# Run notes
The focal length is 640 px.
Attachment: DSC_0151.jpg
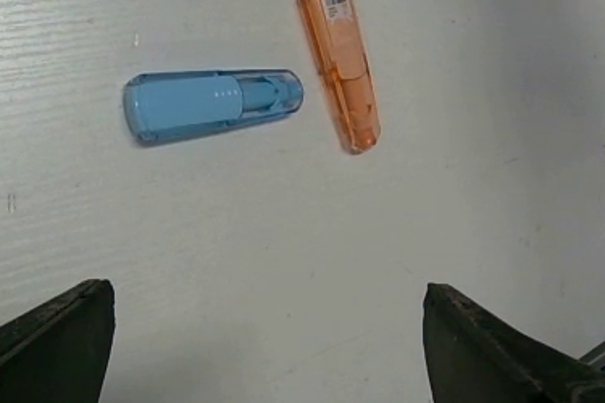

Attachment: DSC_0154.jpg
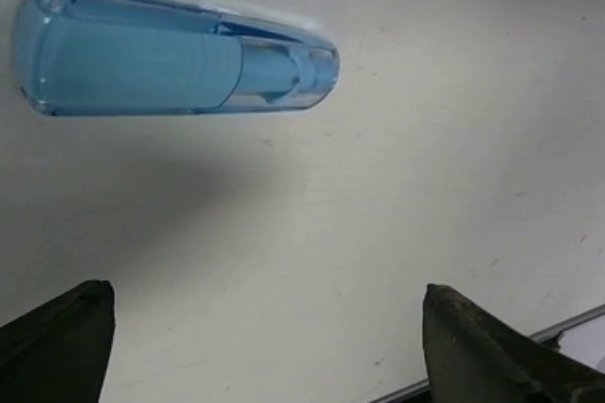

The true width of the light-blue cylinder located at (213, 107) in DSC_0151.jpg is 0.026 m.
